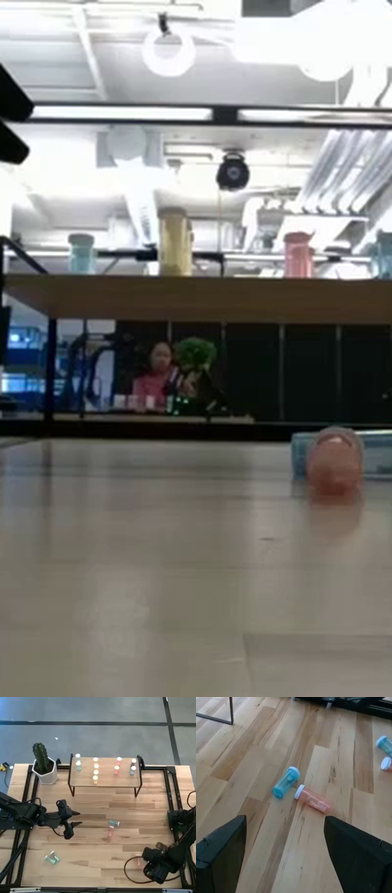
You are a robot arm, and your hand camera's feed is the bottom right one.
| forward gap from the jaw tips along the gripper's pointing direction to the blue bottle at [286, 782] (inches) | 9.2 |
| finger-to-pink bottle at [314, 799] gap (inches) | 8.9 |
